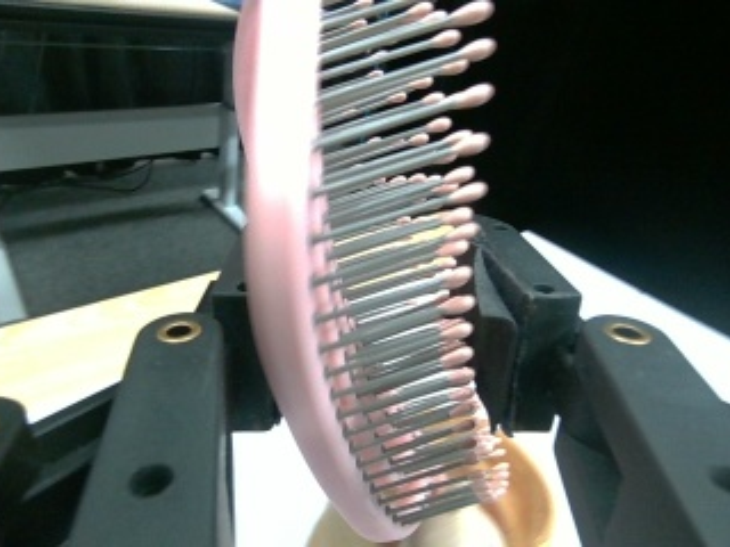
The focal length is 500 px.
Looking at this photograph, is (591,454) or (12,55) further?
(12,55)

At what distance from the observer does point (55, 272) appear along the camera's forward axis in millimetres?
1355

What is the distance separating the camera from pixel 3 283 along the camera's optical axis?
3.994ft

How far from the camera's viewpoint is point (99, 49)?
1493 mm

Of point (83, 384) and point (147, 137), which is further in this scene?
point (147, 137)

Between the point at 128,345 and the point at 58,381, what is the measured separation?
0.152 ft

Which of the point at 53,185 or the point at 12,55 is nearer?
the point at 12,55

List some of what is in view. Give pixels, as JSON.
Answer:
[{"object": "bristles", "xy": [407, 283]}]

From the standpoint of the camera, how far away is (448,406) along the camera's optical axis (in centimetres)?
9.1

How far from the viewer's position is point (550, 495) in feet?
0.569

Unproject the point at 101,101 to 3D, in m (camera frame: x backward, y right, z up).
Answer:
(-1.590, -0.876, 0.573)

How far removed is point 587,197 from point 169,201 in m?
1.480

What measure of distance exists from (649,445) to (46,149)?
1640 mm

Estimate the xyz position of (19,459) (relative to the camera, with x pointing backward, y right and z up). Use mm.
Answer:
(-57, -42, -22)

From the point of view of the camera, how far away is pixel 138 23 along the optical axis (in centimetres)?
84.4

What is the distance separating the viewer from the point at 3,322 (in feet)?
3.658

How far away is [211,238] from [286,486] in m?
1.530

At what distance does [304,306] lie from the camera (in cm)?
7.0
